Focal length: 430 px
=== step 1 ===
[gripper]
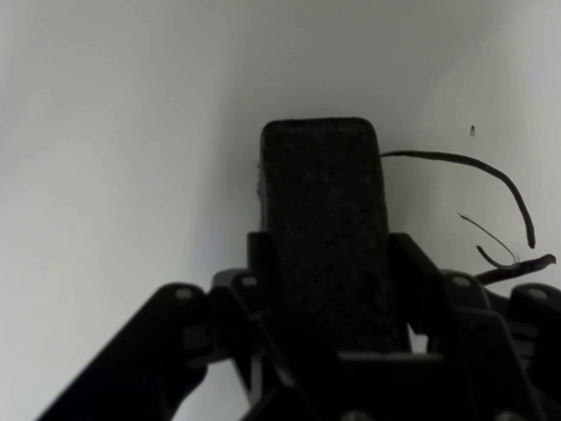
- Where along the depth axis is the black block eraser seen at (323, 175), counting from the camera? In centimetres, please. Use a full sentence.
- The estimated depth of the black block eraser seen at (323, 175) from the camera is 16.5 centimeters.
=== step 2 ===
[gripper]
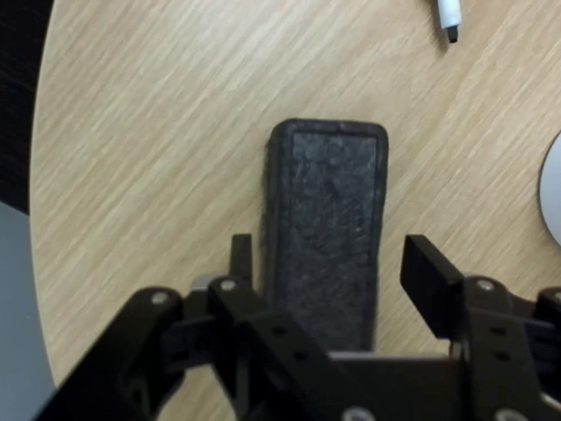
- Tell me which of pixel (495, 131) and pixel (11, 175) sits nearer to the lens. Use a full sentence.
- Comparing pixel (495, 131) and pixel (11, 175), the smaller distance from the camera belongs to pixel (495, 131).
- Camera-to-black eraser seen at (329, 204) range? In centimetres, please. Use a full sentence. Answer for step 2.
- The distance from the camera to the black eraser seen at (329, 204) comes out to 18.8 centimeters.
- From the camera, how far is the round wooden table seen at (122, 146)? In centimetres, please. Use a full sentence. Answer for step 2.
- The range from the camera to the round wooden table seen at (122, 146) is 18.9 centimeters.
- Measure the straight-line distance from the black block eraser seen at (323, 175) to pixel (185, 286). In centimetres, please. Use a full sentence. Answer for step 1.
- Going straight from the black block eraser seen at (323, 175) to pixel (185, 286) covers 7.3 centimeters.
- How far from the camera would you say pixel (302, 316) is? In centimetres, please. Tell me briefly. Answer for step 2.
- The z-distance from the camera to pixel (302, 316) is 19.1 centimeters.
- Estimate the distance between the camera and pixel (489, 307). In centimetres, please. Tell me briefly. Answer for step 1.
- Along the camera's viewing axis, pixel (489, 307) is 11.7 centimeters out.
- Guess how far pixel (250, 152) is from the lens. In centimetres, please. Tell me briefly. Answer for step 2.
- The camera sees pixel (250, 152) at a depth of 19.8 centimeters.
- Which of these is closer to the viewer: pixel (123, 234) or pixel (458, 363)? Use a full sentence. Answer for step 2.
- From the camera's viewpoint, the closer of pixel (123, 234) and pixel (458, 363) is pixel (458, 363).
